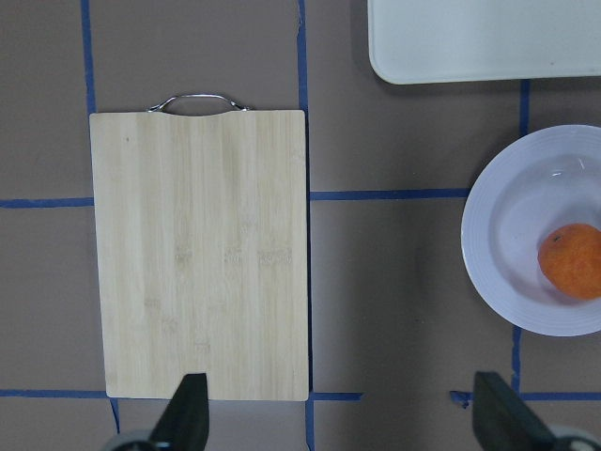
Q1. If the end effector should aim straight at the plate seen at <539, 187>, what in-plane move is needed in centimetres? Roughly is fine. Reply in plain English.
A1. Roughly 24 centimetres to the right and 6 centimetres up.

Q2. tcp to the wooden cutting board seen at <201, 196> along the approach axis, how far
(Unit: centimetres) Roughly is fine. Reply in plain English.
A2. Something like 33 centimetres.

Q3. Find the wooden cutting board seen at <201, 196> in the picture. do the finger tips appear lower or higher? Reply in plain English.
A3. The finger tips are lower in the picture.

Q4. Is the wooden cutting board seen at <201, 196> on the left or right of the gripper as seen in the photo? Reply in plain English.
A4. Going by the photo, left.

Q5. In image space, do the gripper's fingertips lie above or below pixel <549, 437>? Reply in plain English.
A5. In the 2D image, the gripper's fingertips are above pixel <549, 437>.

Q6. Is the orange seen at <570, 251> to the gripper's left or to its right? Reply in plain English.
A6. I'd say right.

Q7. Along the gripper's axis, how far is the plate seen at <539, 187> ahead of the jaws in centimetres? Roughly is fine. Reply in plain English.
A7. Something like 32 centimetres.

